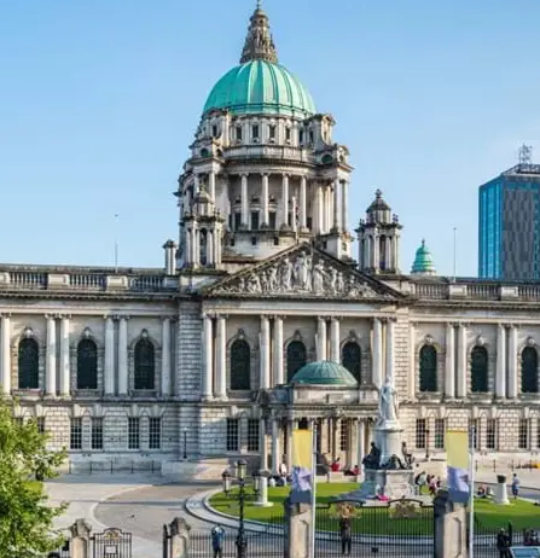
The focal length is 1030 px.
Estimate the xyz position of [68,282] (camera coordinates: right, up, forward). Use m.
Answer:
(-14.83, -0.22, 76.19)

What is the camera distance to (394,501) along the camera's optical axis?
173ft

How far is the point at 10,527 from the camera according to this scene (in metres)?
28.3

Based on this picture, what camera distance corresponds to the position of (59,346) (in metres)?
75.5

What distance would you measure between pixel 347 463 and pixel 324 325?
10.7m

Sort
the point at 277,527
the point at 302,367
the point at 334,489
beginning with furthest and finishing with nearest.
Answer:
the point at 302,367, the point at 334,489, the point at 277,527

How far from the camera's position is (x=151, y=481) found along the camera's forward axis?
231ft

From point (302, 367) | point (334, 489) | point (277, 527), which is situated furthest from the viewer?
point (302, 367)

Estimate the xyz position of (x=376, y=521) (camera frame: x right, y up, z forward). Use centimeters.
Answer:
(491, -1119, 4771)

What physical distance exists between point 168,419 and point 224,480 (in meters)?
15.8

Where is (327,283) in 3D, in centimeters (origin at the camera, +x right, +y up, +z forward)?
(428, -31, 7620)

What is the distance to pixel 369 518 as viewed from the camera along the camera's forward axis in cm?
4878

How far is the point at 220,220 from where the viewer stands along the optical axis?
76.8 meters

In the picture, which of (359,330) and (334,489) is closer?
(334,489)

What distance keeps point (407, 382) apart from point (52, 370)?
26.5 m

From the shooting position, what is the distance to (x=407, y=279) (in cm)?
7891

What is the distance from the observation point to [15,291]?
74.6 meters

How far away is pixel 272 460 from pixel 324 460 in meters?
3.78

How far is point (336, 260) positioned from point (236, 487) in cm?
1918

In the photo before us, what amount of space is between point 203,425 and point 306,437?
34878 mm

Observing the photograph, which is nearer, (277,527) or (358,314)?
(277,527)

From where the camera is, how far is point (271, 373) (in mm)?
75630

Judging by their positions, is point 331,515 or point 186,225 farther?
point 186,225
